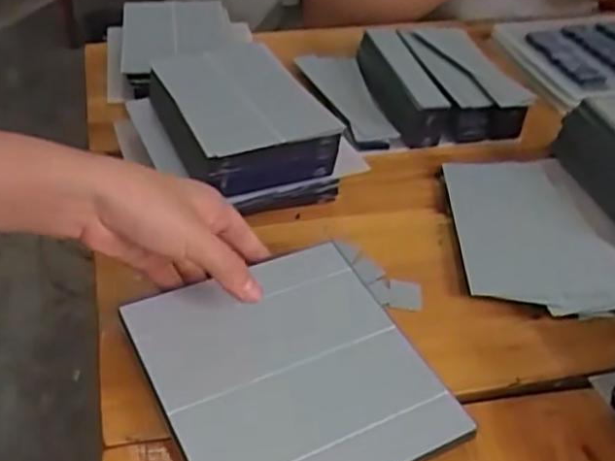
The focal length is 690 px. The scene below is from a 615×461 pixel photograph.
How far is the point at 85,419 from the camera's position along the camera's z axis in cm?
121.7

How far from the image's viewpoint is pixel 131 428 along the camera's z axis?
381mm

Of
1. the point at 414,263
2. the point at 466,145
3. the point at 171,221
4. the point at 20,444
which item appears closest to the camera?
the point at 171,221

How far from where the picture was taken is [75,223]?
0.37m

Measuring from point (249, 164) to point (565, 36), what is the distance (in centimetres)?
41.1

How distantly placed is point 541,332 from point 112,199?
0.948 feet

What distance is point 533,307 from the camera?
47.5 centimetres

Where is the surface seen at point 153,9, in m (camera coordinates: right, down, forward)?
(-0.168, -0.243, 0.739)

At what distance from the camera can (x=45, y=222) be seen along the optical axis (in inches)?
14.56

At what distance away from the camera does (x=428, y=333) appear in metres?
0.46

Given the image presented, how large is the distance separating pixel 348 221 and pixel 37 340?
1.08 meters

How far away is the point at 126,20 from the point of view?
76.5 cm

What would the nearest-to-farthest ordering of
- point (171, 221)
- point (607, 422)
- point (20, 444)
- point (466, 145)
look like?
1. point (171, 221)
2. point (607, 422)
3. point (466, 145)
4. point (20, 444)

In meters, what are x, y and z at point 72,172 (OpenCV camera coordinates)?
(-0.126, -0.031, 0.358)

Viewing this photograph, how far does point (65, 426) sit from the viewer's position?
1220mm

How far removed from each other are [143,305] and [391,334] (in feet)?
0.50

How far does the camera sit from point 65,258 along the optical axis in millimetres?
1559

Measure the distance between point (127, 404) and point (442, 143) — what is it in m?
0.35

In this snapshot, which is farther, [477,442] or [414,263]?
[414,263]

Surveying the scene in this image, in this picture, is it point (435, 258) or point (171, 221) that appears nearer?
point (171, 221)

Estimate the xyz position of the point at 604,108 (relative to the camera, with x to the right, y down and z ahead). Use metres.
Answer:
(0.227, -0.094, 0.555)

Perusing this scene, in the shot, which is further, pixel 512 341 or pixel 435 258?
pixel 435 258

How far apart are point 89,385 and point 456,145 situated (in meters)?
0.96
